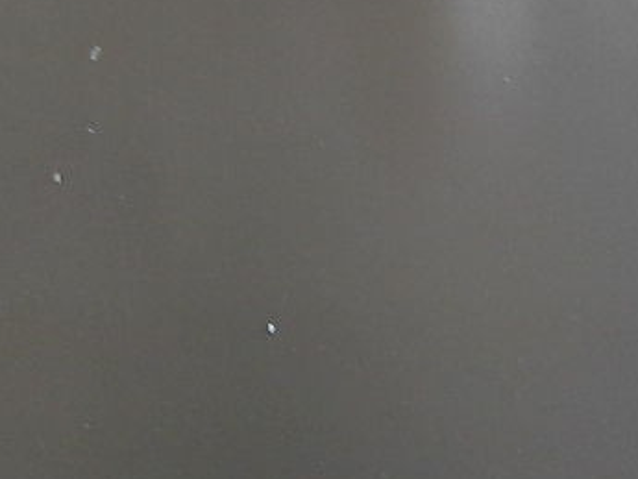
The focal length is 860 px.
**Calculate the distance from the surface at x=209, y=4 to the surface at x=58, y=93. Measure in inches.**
3.1

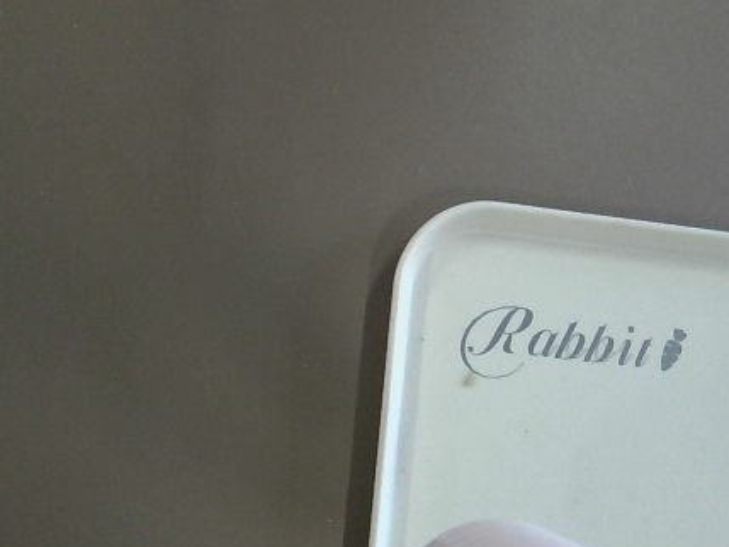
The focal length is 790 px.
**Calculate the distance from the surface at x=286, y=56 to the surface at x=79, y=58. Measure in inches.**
2.9

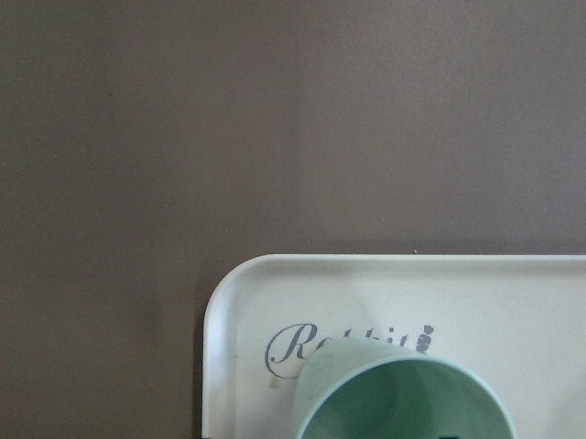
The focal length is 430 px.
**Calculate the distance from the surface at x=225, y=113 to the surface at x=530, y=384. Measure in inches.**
8.5

